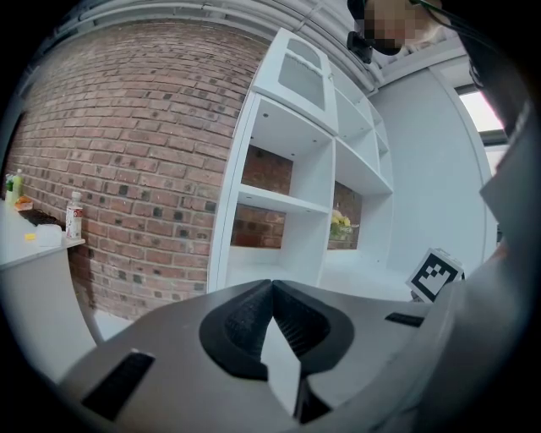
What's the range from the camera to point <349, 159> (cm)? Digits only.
45.7
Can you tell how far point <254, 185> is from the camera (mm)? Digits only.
565
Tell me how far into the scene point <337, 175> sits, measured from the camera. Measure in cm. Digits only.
63.4
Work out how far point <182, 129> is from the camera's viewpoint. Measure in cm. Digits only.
41.7
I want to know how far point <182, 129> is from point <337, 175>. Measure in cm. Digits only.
78.8
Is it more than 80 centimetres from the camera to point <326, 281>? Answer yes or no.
no
